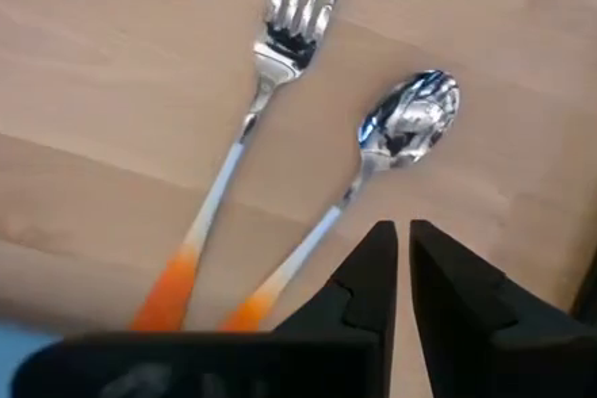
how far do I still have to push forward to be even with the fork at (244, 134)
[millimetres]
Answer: 99 mm.
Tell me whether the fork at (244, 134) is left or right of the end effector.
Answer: Left!
